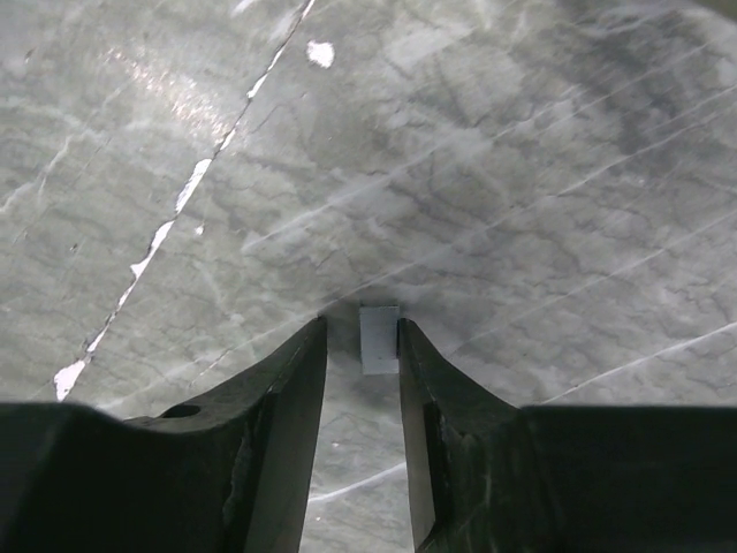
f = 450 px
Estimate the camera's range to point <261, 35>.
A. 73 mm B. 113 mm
B
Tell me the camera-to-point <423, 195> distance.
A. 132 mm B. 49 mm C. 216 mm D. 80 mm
A
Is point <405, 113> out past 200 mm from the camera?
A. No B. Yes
A
